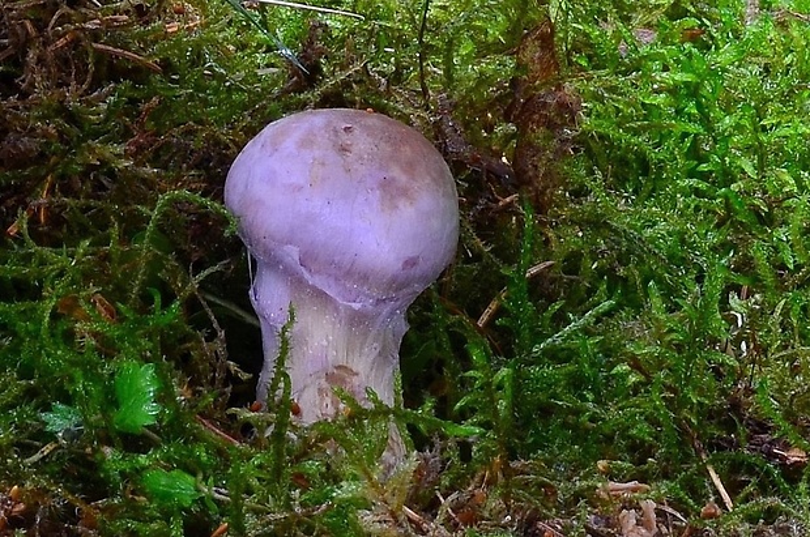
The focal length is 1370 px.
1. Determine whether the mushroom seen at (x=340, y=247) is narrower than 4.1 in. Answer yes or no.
Yes
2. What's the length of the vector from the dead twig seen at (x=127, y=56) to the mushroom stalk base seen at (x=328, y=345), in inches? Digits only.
3.6
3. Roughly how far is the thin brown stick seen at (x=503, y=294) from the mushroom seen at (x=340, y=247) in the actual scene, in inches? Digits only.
2.5
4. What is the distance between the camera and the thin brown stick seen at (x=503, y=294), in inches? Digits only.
13.4
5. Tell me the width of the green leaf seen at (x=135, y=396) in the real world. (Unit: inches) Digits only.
0.4
